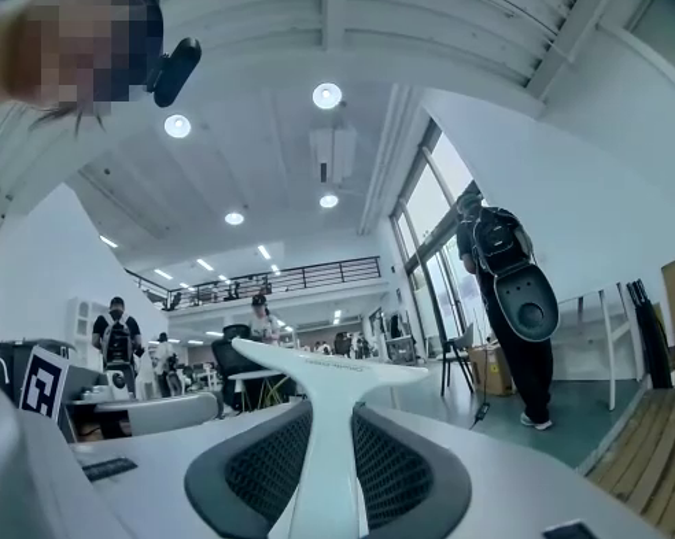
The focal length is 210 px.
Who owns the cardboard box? Can't tell from the photo.
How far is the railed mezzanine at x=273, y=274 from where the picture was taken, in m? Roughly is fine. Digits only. 6.8
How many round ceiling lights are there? There are four round ceiling lights.
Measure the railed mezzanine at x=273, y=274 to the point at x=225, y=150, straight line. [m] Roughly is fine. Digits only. 4.0
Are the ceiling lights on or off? The ceiling lights are on.
